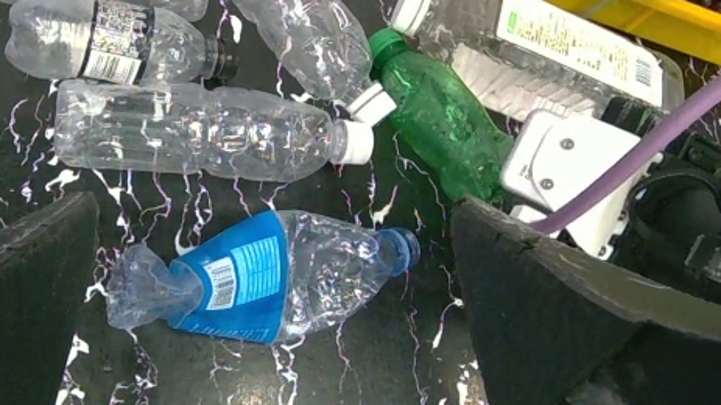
[request] Counting pixel rows from the top of the image, which of the green bottle located at (441, 119) or the blue-labelled bottle located at (285, 274) has the higher row index?
[reply] the blue-labelled bottle
[request] Sorting the green bottle located at (441, 119) and the blue-labelled bottle located at (285, 274) by pixel row counted from the top, largest first, which ends up first in the list: the green bottle located at (441, 119) or the blue-labelled bottle located at (285, 274)?
[reply] the blue-labelled bottle
[request] Suppose the blue-labelled bottle located at (285, 274) is pushed on its left side, camera view. Does it slide toward the green bottle located at (441, 119)?
[reply] yes
[request] Scanning the image left to right, which of the blue-labelled bottle located at (285, 274) or the green bottle located at (441, 119) would the arm reach last?
[reply] the green bottle
